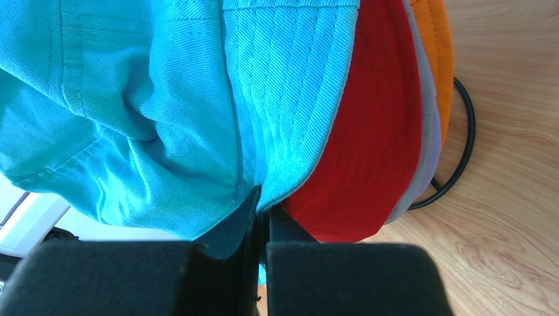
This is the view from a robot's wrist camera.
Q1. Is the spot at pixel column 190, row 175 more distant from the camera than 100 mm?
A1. yes

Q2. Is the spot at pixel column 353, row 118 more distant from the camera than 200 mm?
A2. no

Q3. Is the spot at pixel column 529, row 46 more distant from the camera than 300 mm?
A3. no

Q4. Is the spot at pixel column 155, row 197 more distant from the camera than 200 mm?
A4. no

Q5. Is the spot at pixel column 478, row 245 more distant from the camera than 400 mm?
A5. no

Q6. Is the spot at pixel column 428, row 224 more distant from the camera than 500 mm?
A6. no

